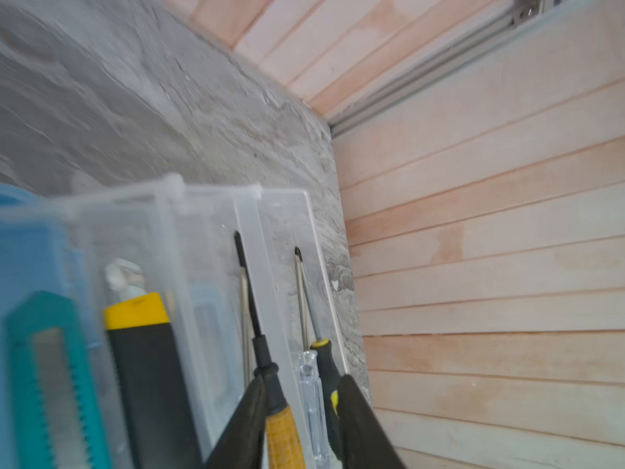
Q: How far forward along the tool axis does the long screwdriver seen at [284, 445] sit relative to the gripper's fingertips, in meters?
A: Estimated 0.027 m.
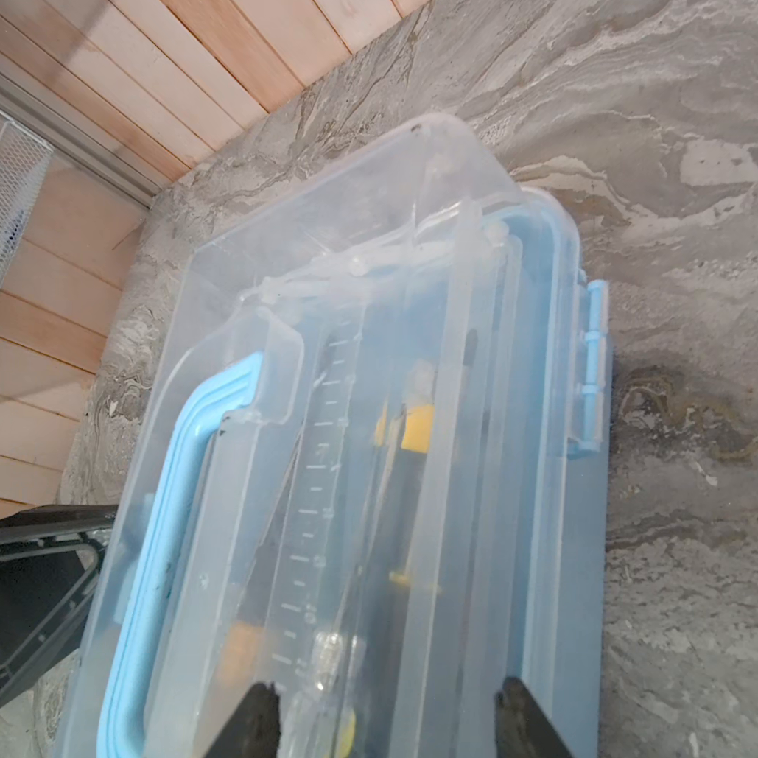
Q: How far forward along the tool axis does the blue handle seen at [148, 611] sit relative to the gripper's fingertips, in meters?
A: Estimated 0.072 m.
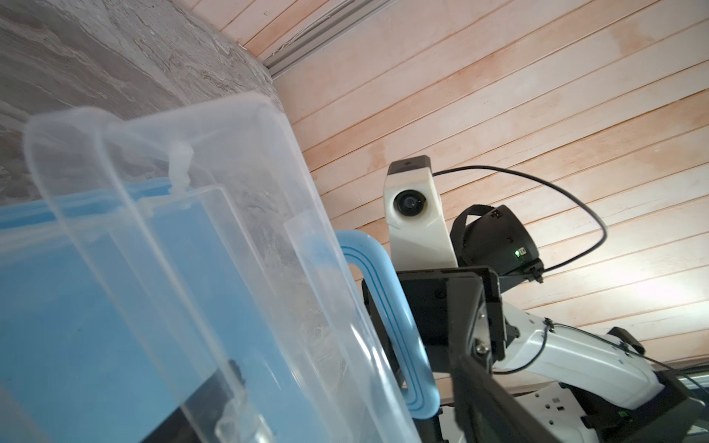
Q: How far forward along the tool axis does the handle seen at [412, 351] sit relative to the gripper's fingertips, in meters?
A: Estimated 0.033 m.
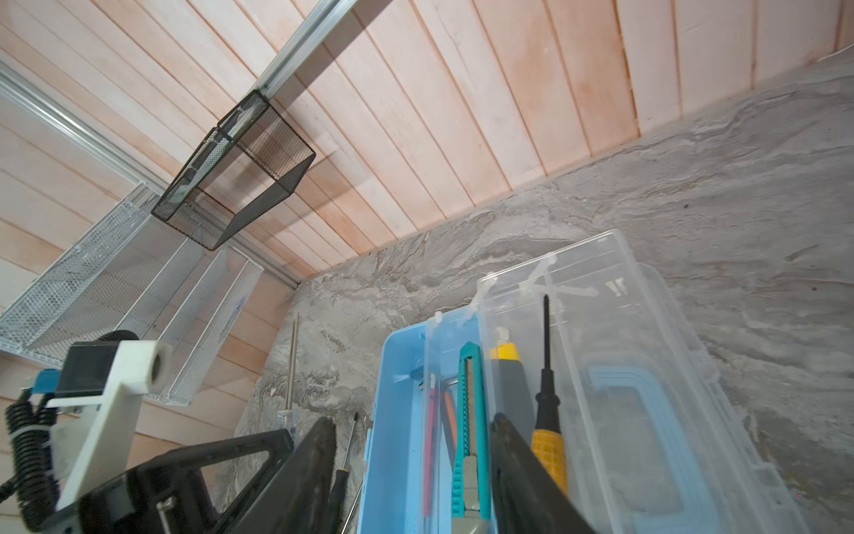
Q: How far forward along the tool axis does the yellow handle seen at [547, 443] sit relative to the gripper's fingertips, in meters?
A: Estimated 0.062 m.
